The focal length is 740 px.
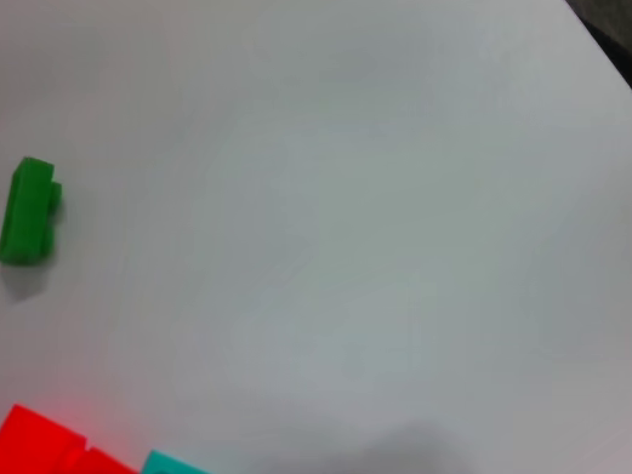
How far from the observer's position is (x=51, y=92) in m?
0.259

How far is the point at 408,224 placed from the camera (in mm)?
240

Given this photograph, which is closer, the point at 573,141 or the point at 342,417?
the point at 342,417

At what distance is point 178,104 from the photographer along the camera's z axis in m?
0.257

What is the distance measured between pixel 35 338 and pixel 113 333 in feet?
0.077

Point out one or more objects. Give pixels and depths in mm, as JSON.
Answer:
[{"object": "lone green block", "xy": [28, 210], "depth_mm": 229}]

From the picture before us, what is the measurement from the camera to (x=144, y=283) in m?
0.233

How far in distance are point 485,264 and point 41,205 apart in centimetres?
14.0

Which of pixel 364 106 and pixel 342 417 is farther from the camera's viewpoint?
pixel 364 106

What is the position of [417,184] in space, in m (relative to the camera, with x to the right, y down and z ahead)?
(0.034, -0.017, 0.245)

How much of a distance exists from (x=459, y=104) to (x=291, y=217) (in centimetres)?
7.1

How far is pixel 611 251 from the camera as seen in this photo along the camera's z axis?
0.236 meters

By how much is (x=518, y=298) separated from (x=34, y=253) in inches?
5.88

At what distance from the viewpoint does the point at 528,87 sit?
0.848 feet

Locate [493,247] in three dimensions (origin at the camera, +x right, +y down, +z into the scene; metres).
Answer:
(0.057, 0.004, 0.237)

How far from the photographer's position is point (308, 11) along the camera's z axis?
0.271 metres

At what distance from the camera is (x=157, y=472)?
202 millimetres
